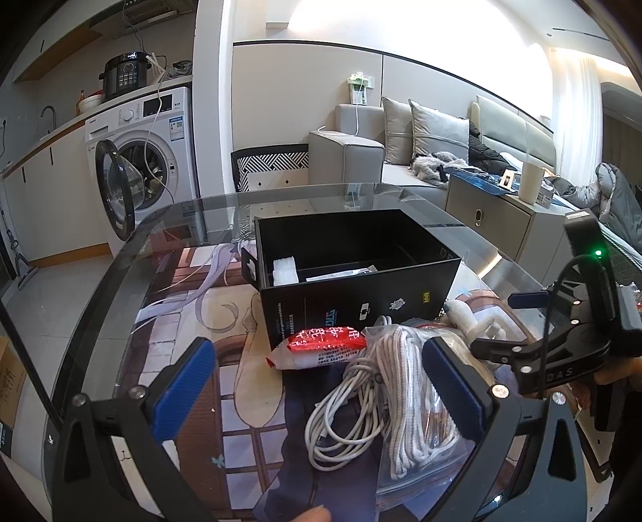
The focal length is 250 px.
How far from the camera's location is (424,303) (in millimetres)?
221

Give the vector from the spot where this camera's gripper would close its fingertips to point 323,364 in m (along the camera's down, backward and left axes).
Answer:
(0.029, -0.023, -0.003)

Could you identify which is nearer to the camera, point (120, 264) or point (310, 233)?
point (310, 233)

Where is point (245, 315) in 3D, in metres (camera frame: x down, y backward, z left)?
(0.050, -0.242, 0.076)

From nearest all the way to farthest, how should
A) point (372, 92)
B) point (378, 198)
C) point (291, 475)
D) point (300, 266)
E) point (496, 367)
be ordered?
point (291, 475) → point (496, 367) → point (300, 266) → point (378, 198) → point (372, 92)

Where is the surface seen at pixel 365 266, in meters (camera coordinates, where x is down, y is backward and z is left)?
(0.000, -0.312, -0.059)

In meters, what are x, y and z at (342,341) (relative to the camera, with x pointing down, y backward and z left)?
(0.049, -0.155, -0.015)

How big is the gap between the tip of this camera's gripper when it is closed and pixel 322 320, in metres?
0.064

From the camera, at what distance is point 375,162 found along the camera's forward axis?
0.962 meters

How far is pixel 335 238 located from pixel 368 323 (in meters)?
0.118

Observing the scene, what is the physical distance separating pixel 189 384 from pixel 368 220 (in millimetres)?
259

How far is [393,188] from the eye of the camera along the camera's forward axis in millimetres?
654

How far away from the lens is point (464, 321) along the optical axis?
0.205 meters

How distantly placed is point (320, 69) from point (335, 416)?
1823 mm

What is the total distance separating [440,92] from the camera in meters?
1.448

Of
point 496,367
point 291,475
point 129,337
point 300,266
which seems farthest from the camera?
point 300,266

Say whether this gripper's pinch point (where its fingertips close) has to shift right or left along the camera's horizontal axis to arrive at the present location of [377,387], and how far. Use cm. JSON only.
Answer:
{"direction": "right", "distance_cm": 4.1}

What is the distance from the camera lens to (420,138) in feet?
4.110

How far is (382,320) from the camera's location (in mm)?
202

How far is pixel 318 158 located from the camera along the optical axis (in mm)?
1320

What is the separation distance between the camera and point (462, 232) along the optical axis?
1.436 feet

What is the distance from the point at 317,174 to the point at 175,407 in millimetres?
1484

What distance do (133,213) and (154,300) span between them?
2.466 ft

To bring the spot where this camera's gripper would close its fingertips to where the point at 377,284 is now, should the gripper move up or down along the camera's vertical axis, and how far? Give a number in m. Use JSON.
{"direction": "up", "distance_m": 0.021}

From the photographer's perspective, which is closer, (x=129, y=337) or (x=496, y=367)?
(x=496, y=367)

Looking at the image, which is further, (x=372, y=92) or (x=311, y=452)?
(x=372, y=92)

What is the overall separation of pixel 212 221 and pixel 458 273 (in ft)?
1.447
